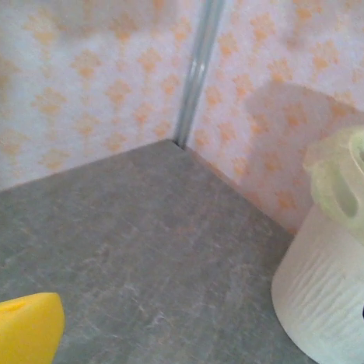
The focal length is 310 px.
How far left or right should I steer the arm to line up with the pale green bag at pixel (336, 179)?
=> 15.1 centimeters right
how much further does the gripper need to advance to be level with the pale green bag at pixel (336, 179)
=> About 27.2 centimeters
